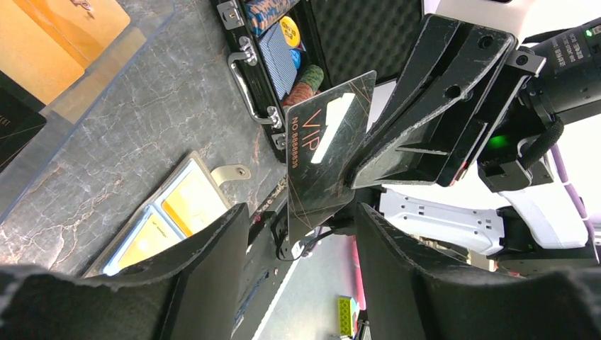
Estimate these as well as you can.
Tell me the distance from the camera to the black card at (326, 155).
approx. 15.0 cm

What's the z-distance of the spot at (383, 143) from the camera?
approx. 17.3 cm

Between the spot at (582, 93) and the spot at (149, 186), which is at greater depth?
the spot at (149, 186)

